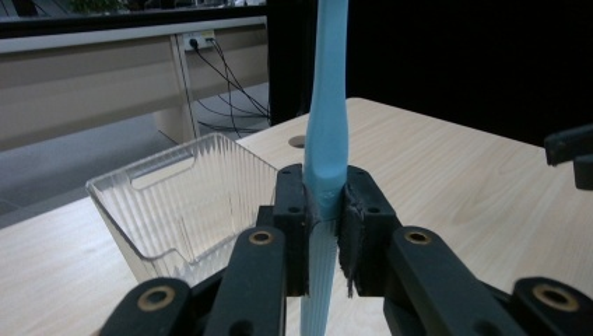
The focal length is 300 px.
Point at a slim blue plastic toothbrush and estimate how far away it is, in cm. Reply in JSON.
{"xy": [326, 143], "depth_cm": 8.4}
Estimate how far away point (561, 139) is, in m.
0.23
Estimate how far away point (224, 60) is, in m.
1.59
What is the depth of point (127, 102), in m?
1.53
